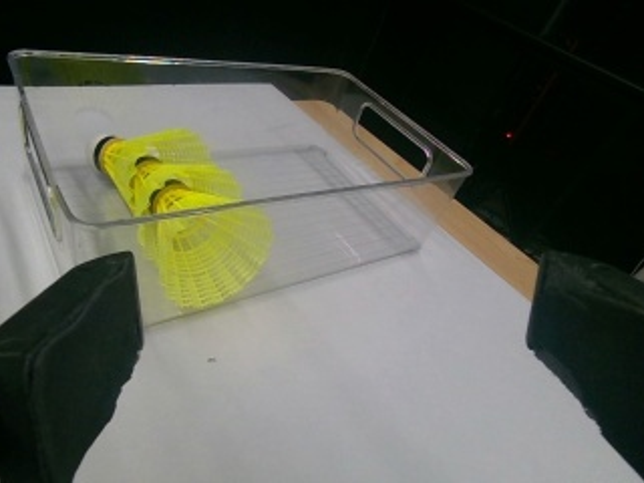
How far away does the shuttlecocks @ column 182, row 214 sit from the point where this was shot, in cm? 17.7 centimeters
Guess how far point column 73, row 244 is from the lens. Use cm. 16.8 centimeters
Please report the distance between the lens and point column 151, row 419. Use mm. 189 millimeters
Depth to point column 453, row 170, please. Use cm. 31.8 centimeters
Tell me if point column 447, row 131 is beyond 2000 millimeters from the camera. no
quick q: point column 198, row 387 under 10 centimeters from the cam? no
